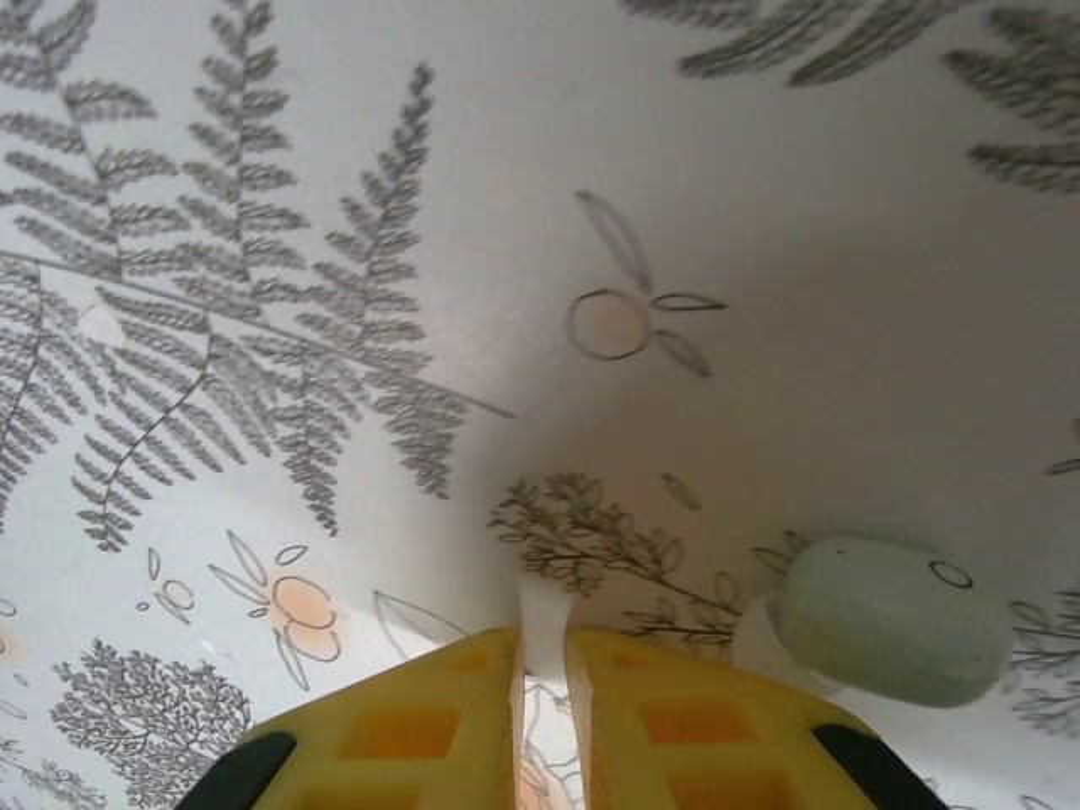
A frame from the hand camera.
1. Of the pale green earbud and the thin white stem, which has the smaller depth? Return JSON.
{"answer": "pale green earbud"}
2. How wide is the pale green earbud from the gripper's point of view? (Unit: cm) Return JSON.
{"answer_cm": 1.6}
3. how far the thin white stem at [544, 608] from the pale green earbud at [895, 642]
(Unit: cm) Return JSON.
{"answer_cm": 4.3}
